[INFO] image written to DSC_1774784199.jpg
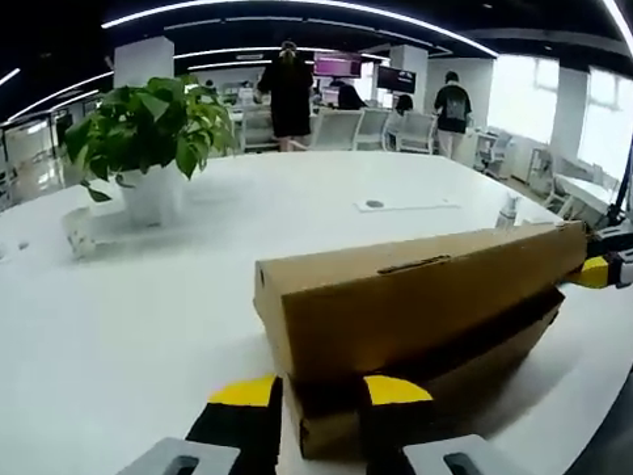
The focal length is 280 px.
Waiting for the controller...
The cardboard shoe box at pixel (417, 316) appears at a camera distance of 118 mm.
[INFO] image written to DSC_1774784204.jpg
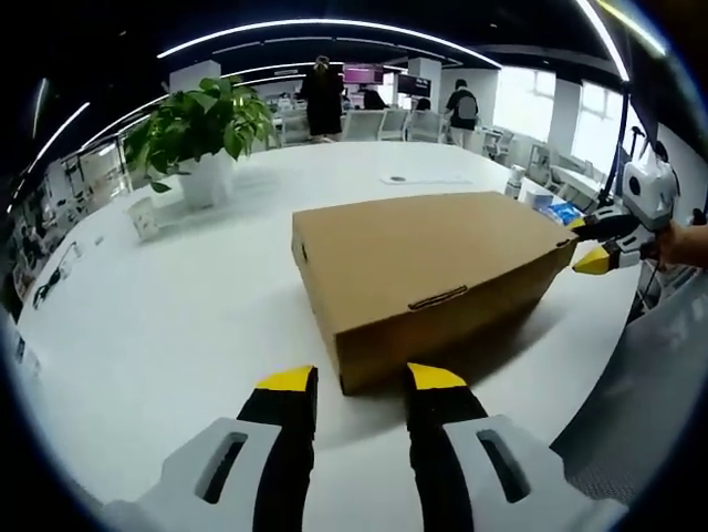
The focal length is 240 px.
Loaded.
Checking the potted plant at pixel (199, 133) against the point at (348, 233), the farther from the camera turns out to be the potted plant at pixel (199, 133).
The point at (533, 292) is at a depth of 208 mm.
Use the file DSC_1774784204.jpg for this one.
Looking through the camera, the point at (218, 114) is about 324 mm away.
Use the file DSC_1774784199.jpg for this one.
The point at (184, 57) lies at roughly 4990 mm from the camera.
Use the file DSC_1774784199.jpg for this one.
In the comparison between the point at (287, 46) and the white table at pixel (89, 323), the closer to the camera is the white table at pixel (89, 323).
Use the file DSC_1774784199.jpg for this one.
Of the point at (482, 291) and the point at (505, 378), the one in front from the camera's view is the point at (482, 291).
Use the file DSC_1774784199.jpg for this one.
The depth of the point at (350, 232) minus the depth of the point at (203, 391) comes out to 276 mm.
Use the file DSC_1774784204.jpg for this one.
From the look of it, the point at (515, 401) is 156 mm from the camera.
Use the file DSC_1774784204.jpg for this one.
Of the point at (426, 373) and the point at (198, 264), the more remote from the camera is the point at (198, 264).
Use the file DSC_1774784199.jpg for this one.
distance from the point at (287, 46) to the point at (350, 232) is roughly 2724 mm
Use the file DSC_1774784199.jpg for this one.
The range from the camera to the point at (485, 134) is 3862 mm.
